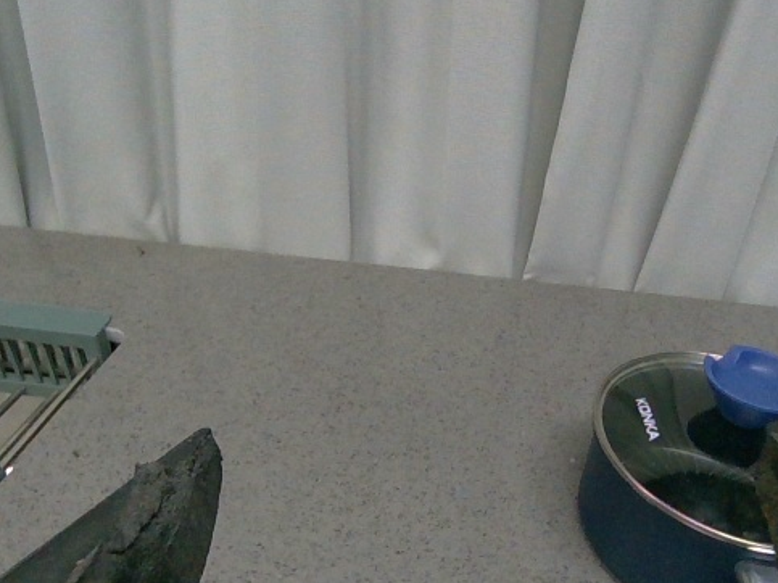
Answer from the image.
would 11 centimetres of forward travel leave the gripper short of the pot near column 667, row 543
yes

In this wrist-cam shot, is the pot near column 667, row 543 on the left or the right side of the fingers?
right

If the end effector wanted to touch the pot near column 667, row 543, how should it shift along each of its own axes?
right by 12.3 centimetres, down by 20.7 centimetres and forward by 16.7 centimetres

